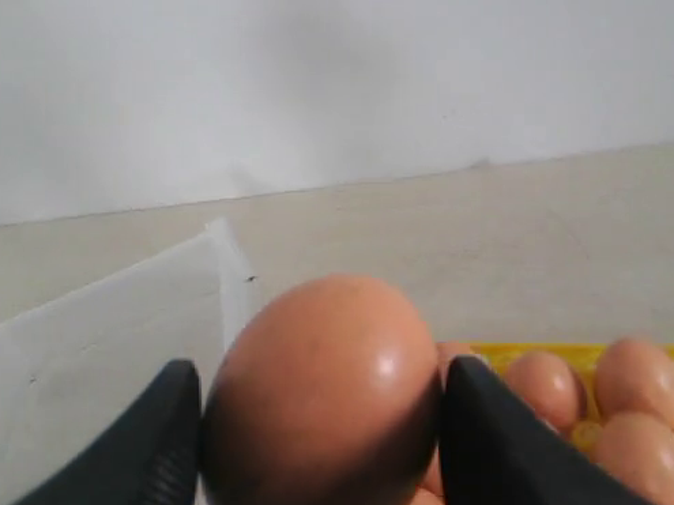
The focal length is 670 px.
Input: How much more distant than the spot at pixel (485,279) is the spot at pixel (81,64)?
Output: 27.2 cm.
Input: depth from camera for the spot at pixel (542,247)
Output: 54.4 cm.
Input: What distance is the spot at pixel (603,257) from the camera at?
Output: 50.9 cm.
